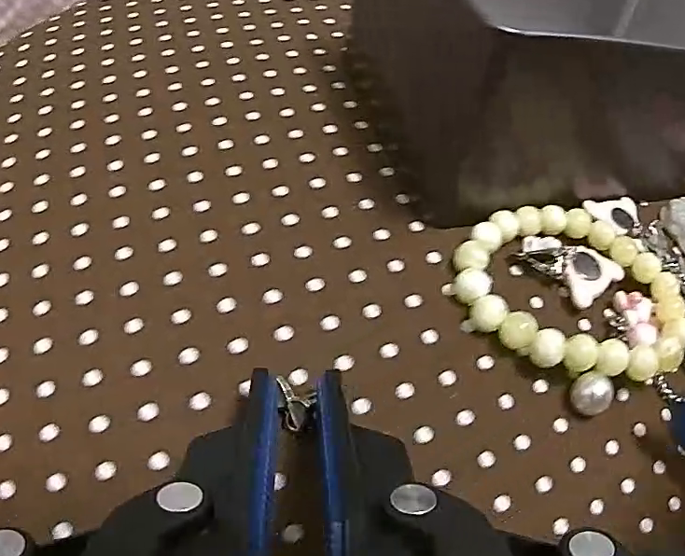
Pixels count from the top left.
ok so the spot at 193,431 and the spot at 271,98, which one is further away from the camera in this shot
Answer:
The spot at 271,98
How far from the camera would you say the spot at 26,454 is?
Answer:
4.3 inches
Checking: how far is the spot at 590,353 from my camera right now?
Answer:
5.4 inches
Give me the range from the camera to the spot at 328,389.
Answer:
4.3 inches
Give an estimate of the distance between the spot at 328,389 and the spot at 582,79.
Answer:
3.9 inches
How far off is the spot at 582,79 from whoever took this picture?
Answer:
5.3 inches
